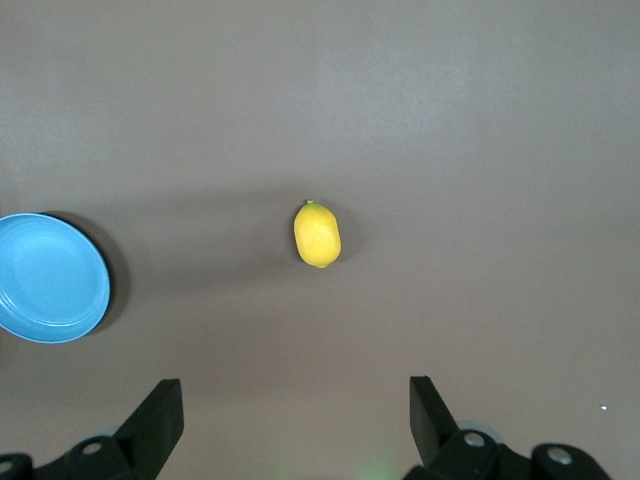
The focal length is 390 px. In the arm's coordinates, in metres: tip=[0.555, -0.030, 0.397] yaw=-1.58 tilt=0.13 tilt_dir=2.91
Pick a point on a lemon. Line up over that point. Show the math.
Lemon: at (316, 232)
Going straight down, the gripper lands at: (318, 224)
Gap right in the picture: about -0.002 m
Gap up in the picture: about -0.011 m
Picture right, in the arm's axes = (cos(yaw), sin(yaw)) = (cos(-1.58), sin(-1.58)) = (-0.009, -1.000)
Picture up, in the arm's axes = (-sin(yaw), cos(yaw)) = (1.000, -0.009)
Move = gap right * picture right + gap up * picture up = -0.002 * (-0.009, -1.000) + (-0.011) * (1.000, -0.009) = (-0.011, 0.002) m
Goal = tip + move = (0.555, -0.030) + (-0.011, 0.002) = (0.544, -0.028) m
Length of the move = sqrt((-0.011)^2 + 0.002^2) = 0.011 m
Lined up before the move (within 0.02 m)? 0.011 < 0.02, so yes
